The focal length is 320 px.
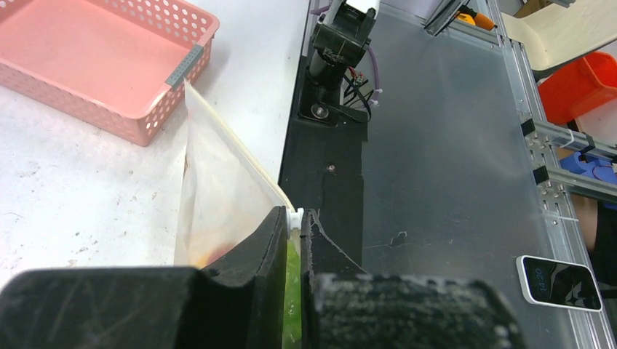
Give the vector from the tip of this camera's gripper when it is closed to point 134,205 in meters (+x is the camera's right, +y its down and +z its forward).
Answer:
(-0.212, 0.017, 0.245)

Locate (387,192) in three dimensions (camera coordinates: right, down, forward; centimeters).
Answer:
(13.1, 2.2, 51.1)

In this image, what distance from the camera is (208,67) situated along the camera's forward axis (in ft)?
1.69

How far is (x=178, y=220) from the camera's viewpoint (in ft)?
1.31

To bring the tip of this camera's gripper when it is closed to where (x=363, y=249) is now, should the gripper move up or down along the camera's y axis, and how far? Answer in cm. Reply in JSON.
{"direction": "down", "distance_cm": 8.5}

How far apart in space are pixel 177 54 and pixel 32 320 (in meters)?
0.55

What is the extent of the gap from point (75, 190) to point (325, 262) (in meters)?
0.41

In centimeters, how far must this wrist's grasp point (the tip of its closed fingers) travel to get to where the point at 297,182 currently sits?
32.1

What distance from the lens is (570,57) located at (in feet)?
4.91

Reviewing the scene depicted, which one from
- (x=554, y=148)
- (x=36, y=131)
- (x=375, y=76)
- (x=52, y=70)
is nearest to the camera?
(x=36, y=131)

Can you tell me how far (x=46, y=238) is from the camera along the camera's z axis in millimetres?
353

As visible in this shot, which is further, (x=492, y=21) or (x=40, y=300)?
(x=492, y=21)

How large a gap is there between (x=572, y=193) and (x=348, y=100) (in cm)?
51.1

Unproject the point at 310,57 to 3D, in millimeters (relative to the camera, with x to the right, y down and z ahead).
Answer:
(7, -223, 581)

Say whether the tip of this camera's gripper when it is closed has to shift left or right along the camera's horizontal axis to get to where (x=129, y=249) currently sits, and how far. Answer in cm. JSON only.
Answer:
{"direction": "left", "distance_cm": 20.6}

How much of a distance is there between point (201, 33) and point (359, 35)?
0.787 feet

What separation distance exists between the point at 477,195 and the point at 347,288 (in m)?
0.61

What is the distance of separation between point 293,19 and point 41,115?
45.2cm

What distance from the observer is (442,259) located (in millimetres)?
488

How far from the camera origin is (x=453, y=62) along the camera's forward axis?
0.72 metres

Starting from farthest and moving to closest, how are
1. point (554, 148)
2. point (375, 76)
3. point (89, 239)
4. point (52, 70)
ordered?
point (554, 148) → point (375, 76) → point (52, 70) → point (89, 239)

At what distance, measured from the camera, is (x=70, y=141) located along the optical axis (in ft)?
1.33

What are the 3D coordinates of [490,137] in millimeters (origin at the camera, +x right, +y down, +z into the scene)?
(377, -84, 642)

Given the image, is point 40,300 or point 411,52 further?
point 411,52

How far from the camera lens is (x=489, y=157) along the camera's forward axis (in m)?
0.62

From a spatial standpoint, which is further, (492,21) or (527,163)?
(492,21)

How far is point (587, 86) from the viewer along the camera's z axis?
1.80 m
